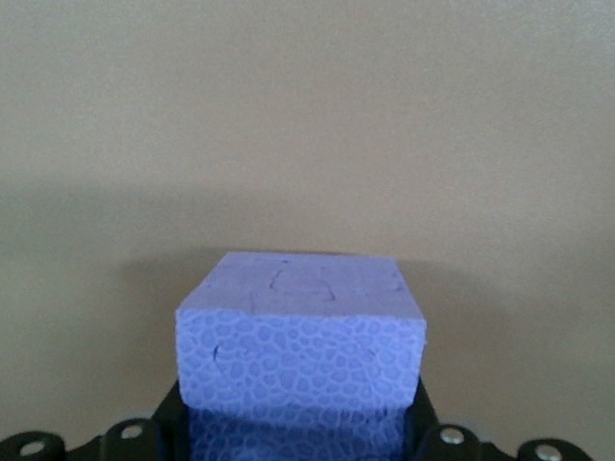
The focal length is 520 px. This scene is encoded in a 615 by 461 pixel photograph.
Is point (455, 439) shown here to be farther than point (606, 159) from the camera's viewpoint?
No

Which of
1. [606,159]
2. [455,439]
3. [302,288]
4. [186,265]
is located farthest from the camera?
[186,265]

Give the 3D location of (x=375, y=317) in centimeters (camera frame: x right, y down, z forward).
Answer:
(1.7, 2.1, 12.8)

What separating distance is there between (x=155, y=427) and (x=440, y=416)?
143mm

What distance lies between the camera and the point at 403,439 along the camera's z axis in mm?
133

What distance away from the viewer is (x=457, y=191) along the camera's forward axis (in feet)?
0.65

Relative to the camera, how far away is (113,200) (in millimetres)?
214

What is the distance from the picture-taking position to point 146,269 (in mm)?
220

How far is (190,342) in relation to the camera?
0.422ft

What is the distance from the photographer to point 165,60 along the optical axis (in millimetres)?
197

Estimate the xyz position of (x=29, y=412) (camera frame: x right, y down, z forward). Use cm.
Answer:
(-12.7, 8.3, 24.4)

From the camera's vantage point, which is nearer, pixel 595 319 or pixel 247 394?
pixel 247 394

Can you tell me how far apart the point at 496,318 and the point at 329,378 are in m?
0.11

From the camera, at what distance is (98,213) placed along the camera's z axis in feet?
0.71

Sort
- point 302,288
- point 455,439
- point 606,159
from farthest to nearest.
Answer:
point 606,159
point 302,288
point 455,439

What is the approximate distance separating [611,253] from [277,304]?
144mm

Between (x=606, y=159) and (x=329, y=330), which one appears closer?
(x=329, y=330)

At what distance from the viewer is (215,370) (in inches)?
5.13

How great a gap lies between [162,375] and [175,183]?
0.09 m

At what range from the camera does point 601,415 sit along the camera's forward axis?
0.712 ft

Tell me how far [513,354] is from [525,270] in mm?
37

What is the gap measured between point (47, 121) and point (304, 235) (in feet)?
0.37

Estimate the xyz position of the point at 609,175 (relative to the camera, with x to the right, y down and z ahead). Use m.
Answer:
(0.117, -0.021, 0.191)
